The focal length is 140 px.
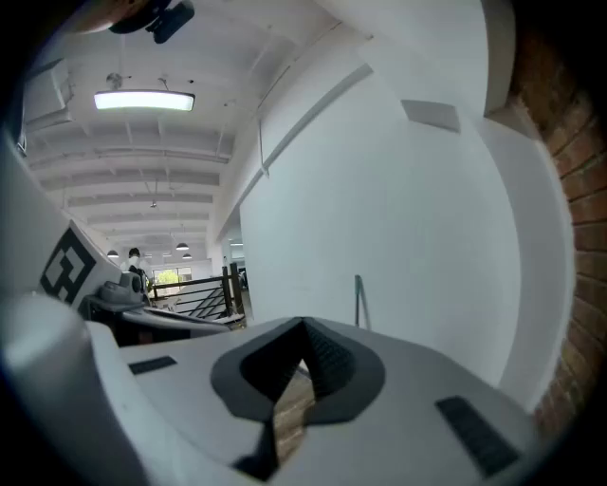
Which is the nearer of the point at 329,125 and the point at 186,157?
the point at 329,125

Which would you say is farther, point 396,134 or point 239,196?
point 239,196

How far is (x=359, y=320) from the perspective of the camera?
2.222 ft

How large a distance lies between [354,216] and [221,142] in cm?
299.7

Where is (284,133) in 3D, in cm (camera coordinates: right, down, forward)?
(-16.7, -92.2, 102.3)

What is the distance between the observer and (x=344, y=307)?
75.5 cm

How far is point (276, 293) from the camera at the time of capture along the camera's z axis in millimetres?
1357

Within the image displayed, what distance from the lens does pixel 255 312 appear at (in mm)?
1873

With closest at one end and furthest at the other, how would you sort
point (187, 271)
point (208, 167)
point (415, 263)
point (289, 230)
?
1. point (415, 263)
2. point (289, 230)
3. point (208, 167)
4. point (187, 271)

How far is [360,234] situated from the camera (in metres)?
0.674

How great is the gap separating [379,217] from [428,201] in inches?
8.41

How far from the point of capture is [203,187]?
3397mm

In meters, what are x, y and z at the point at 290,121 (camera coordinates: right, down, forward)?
(-0.107, -0.977, 0.947)

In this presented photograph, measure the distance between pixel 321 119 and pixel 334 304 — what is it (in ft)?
4.037

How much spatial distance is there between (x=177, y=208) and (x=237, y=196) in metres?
3.917

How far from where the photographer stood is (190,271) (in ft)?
16.355

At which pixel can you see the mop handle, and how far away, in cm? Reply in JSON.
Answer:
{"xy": [358, 293], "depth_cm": 65.8}

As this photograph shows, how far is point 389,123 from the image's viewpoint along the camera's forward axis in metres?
0.498
